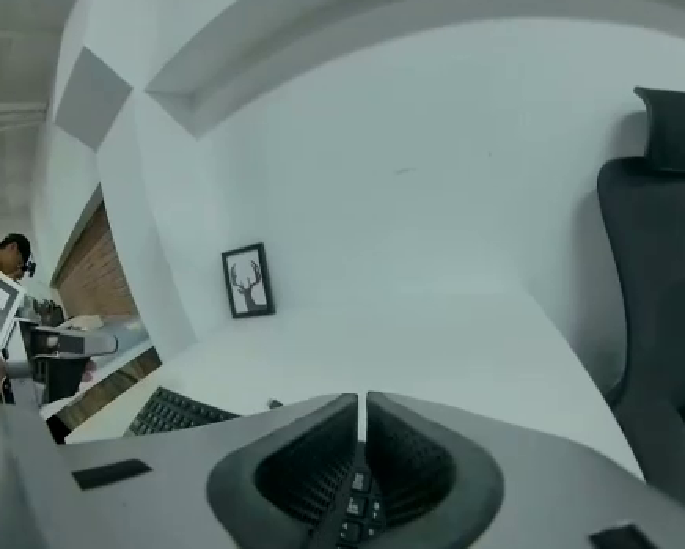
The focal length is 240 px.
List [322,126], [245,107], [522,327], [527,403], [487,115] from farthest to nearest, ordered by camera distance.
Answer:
[245,107]
[322,126]
[487,115]
[522,327]
[527,403]

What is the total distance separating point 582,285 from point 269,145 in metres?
0.81

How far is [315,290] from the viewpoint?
0.63m

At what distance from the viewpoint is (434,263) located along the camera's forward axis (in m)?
0.49

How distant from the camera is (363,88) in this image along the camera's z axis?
0.43m

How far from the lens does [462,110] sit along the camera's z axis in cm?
37.1

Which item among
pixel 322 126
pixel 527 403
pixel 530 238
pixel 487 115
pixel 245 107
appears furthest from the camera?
pixel 245 107

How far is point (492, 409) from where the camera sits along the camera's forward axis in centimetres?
20.9

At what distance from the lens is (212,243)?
26.97 inches

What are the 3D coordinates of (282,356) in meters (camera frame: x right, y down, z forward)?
(-0.119, 0.158, 0.444)

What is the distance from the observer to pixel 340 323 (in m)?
0.51

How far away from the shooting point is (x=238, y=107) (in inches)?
21.56

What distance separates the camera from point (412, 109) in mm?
407

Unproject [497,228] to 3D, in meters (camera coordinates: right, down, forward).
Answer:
(0.311, -0.094, 0.416)

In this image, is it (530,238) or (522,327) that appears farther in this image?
(530,238)

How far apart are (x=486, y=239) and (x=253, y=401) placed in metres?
0.52

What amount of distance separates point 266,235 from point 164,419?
18.92 inches

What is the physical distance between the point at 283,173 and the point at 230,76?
1.146ft

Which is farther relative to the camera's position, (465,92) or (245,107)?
(245,107)

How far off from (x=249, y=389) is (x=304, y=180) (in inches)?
17.93

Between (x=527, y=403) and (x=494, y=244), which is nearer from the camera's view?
(x=527, y=403)

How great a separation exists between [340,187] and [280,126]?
22.2 centimetres

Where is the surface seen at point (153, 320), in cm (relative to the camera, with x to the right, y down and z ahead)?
(-58.1, 13.7, 62.9)
